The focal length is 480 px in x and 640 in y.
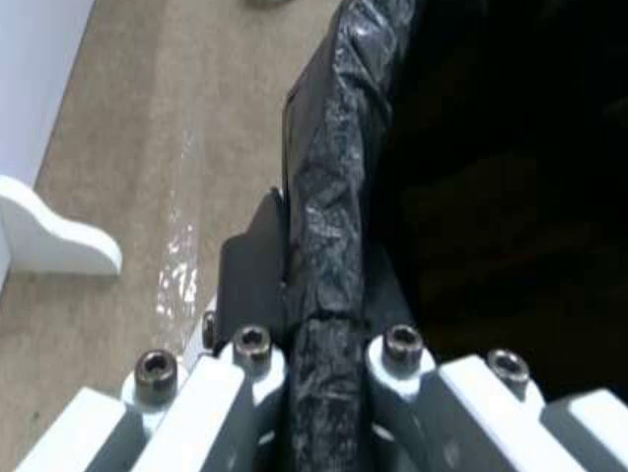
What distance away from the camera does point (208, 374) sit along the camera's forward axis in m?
0.083

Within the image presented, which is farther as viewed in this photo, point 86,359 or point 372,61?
point 86,359

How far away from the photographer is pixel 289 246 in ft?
0.364

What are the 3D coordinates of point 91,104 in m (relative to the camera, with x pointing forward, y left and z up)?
(0.764, 0.372, 0.166)

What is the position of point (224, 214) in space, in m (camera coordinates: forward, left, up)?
(0.695, 0.132, 0.023)

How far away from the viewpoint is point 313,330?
9.7 centimetres

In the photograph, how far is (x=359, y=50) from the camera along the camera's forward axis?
0.381 ft

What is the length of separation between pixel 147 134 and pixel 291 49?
33.8cm

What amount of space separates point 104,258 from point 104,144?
0.666 feet

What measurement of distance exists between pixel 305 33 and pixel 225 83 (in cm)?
22.4

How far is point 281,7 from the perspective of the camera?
1.035 meters

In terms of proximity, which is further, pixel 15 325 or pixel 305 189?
pixel 15 325

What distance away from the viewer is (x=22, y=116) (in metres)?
0.581

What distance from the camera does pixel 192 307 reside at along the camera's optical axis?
60.1cm

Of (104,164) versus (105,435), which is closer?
(105,435)

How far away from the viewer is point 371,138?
11.5 centimetres

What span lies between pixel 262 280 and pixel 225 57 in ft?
2.788

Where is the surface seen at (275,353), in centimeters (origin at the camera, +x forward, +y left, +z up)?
(9.7, 0.8, -1.8)

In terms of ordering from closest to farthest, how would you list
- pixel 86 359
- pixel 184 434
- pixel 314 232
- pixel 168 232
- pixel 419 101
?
pixel 184 434
pixel 314 232
pixel 419 101
pixel 86 359
pixel 168 232

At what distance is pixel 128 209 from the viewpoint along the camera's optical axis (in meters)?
0.663

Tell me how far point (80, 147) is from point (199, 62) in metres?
0.266

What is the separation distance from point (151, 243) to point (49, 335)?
0.159 metres

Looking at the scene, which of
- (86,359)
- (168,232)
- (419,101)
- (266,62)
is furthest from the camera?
(266,62)
